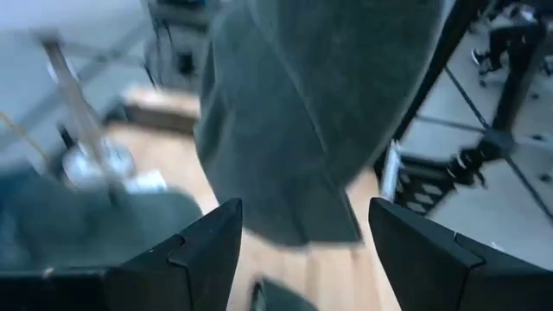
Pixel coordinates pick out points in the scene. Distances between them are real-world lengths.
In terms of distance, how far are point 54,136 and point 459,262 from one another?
2173 mm

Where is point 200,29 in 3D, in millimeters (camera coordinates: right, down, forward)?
(-287, -474, 1025)

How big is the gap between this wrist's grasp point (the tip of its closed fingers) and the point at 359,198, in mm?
609

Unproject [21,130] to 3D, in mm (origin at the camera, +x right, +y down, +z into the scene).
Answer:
(-1576, -168, 1693)

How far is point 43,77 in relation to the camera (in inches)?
82.51

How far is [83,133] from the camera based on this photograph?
1.692 ft

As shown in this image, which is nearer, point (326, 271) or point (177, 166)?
point (326, 271)

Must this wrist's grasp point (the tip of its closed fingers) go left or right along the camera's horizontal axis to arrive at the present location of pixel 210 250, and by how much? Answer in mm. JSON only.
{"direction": "left", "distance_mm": 28}

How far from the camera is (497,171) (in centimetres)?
219.3

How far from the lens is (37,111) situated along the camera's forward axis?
1831 mm

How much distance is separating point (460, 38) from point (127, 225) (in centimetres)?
62.1

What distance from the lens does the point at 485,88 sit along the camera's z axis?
10.001ft

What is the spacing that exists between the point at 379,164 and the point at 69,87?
69.3 cm

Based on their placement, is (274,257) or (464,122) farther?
(464,122)

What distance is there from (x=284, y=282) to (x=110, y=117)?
60.0cm

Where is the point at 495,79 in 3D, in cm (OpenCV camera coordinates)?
(251.3, -92.1, 321.0)

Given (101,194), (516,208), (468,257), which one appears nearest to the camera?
(468,257)

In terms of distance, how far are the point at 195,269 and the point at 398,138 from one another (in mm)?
695

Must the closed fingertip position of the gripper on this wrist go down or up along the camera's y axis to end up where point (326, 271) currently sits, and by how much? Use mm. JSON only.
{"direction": "down", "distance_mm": 199}

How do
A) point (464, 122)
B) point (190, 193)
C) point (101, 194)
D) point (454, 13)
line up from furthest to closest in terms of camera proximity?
point (464, 122)
point (190, 193)
point (454, 13)
point (101, 194)

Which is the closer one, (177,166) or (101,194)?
(101,194)

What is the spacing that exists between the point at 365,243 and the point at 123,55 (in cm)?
269.6

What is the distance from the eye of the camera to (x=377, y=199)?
0.102m

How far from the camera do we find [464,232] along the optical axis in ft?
5.618

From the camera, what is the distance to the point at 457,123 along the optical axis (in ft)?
8.236

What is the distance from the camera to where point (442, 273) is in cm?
6.5

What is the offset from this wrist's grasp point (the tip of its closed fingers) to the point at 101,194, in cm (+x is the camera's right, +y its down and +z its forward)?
(-21.0, 2.2, 20.3)
